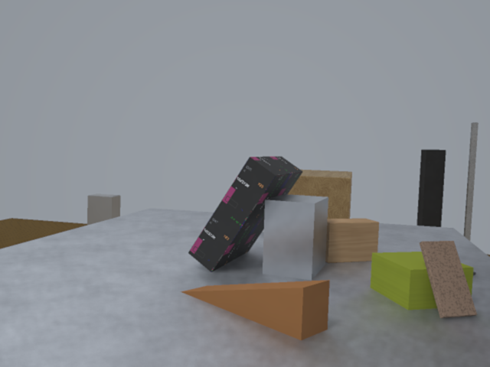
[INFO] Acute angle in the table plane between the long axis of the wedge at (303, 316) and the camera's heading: 44 deg
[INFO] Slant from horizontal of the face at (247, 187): 90 deg
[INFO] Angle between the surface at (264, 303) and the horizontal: 90 deg
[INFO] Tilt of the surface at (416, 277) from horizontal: 90 deg
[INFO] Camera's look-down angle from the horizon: 4 deg
